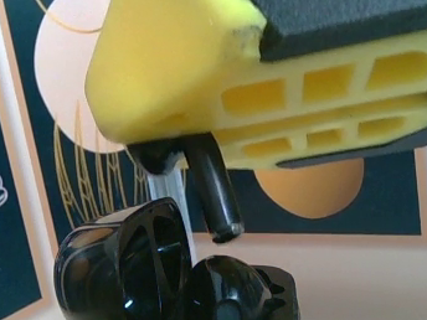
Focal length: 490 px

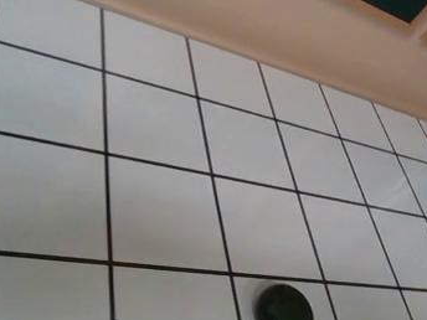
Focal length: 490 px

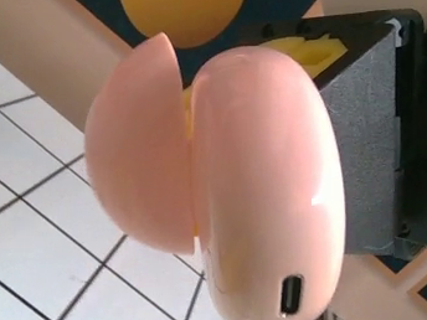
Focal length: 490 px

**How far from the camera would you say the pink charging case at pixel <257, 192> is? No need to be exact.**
approximately 8 cm

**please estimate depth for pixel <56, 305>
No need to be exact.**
approximately 39 cm

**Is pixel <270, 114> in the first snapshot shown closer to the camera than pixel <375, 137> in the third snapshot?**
yes

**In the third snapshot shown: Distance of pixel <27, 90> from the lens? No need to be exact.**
approximately 63 cm

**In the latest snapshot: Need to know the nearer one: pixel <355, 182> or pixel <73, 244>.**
pixel <355, 182>

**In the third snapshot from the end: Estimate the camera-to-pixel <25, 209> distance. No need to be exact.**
approximately 64 cm

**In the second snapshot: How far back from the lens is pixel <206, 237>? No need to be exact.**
approximately 40 cm

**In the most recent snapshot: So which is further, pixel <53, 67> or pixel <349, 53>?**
pixel <53, 67>

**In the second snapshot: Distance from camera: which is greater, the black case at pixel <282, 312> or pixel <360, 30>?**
pixel <360, 30>

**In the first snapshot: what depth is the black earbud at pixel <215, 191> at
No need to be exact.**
approximately 9 cm

